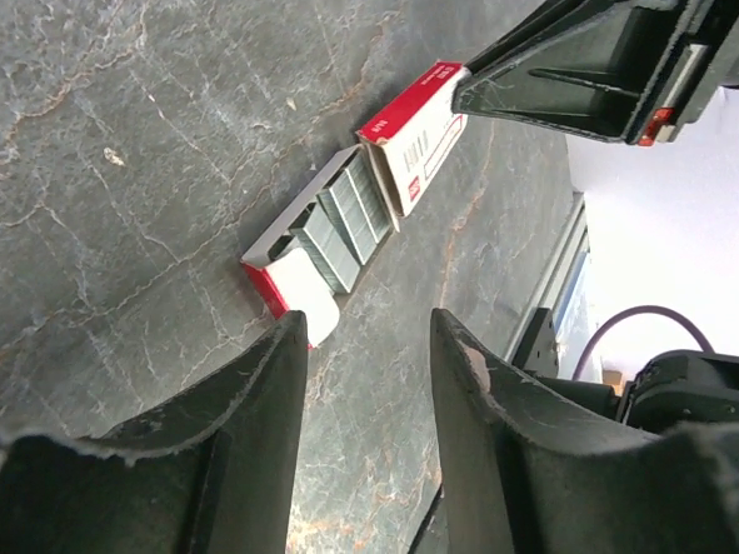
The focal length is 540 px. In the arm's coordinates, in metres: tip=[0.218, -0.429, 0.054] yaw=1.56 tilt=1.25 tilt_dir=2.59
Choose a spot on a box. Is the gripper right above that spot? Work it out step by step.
Box: at (410, 134)
Spot straight below the gripper: (247, 319)
Error right in the picture ≈ 0.069 m
Error up in the picture ≈ 0.073 m
Picture right, in the arm's axes = (cos(yaw), sin(yaw)) = (cos(1.56), sin(1.56)) = (0.011, 1.000)
Picture up, in the arm's axes = (-sin(yaw), cos(yaw)) = (-1.000, 0.011)
Move = error right × picture right + error up × picture up = 0.069 × (0.011, 1.000) + 0.073 × (-1.000, 0.011) = (-0.072, 0.070) m
New position = tip + move = (0.218, -0.429) + (-0.072, 0.070) = (0.146, -0.359) m
Length of the move = √((-0.072)² + 0.070²) = 0.100 m
Lined up (within 0.02 m)? 0.100 ≥ 0.02, so no
